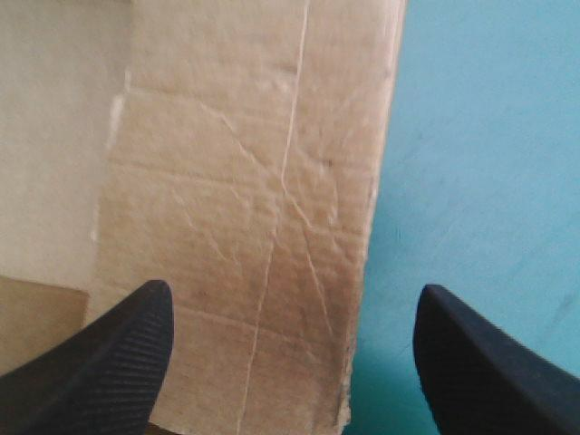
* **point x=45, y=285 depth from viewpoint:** 26.3cm
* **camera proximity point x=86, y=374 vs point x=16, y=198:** point x=86, y=374
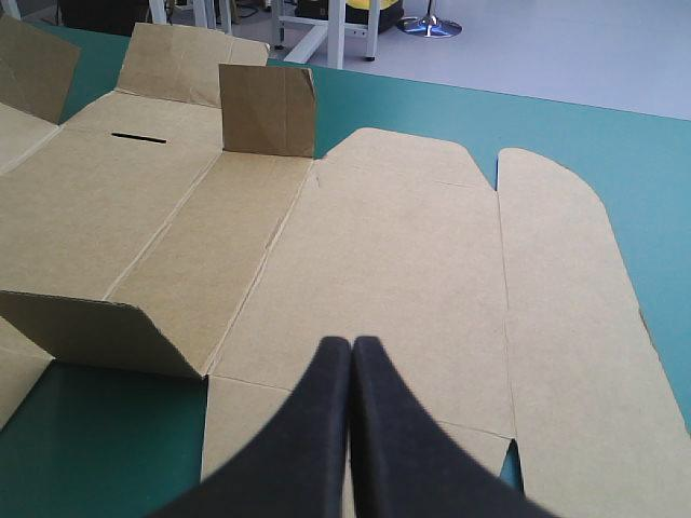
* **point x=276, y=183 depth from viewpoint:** 50.0cm
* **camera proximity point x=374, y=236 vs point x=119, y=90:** point x=374, y=236
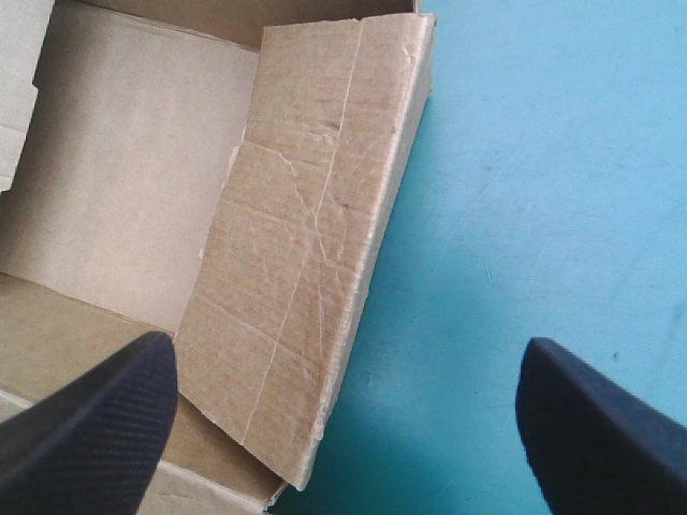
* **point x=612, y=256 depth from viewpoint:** 27.7cm
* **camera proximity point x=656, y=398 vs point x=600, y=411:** point x=600, y=411
